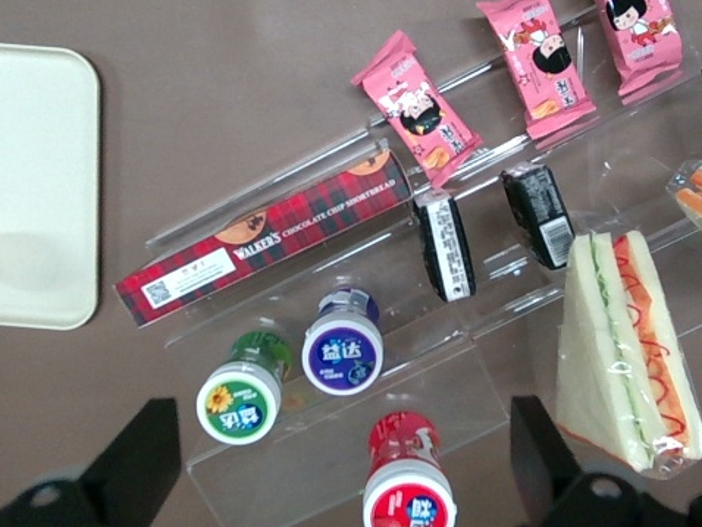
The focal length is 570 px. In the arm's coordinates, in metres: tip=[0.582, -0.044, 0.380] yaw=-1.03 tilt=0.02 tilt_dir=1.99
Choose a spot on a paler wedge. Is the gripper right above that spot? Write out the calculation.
Paler wedge: at (629, 347)
Where the gripper would land: (383, 214)
Error right in the image ≈ 0.152 m
Error up in the image ≈ -0.056 m
Image right, in the arm's axes = (cos(yaw), sin(yaw)) = (cos(-1.03), sin(-1.03)) = (0.515, -0.857)
Image up, in the arm's axes = (-sin(yaw), cos(yaw)) = (0.857, 0.515)
Move = error right × image right + error up × image up = 0.152 × (0.515, -0.857) + (-0.056) × (0.857, 0.515) = (0.030, -0.159) m
Target = tip + move = (0.582, -0.044) + (0.030, -0.159) = (0.612, -0.203) m
Distance to move = √(0.030² + (-0.159)²) = 0.162 m
Lined up (within 0.02 m)? 0.162 ≥ 0.02, so no
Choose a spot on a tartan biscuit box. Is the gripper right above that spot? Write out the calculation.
Tartan biscuit box: at (262, 245)
Where the gripper would land: (383, 214)
Error right in the image ≈ -0.090 m
Error up in the image ≈ -0.009 m
Image right, in the arm's axes = (cos(yaw), sin(yaw)) = (cos(-1.03), sin(-1.03)) = (0.515, -0.857)
Image up, in the arm's axes = (-sin(yaw), cos(yaw)) = (0.857, 0.515)
Move = error right × image right + error up × image up = -0.090 × (0.515, -0.857) + (-0.009) × (0.857, 0.515) = (-0.054, 0.072) m
Target = tip + move = (0.582, -0.044) + (-0.054, 0.072) = (0.528, 0.028) m
Distance to move = √((-0.054)² + 0.072²) = 0.090 m
Lined up (within 0.02 m)? 0.090 ≥ 0.02, so no
